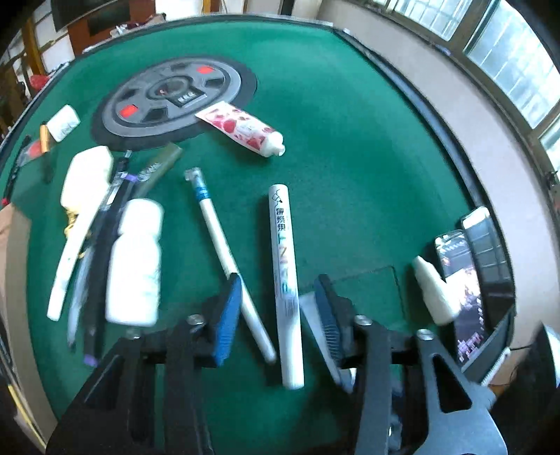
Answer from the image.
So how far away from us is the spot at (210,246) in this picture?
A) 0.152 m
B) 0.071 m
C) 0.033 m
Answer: A) 0.152 m
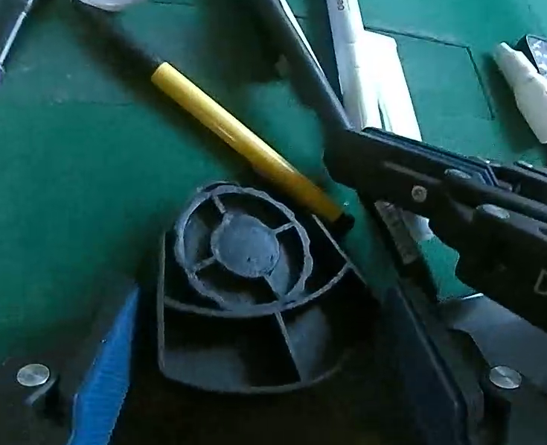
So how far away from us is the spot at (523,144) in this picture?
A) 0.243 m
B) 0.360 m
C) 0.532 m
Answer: A) 0.243 m
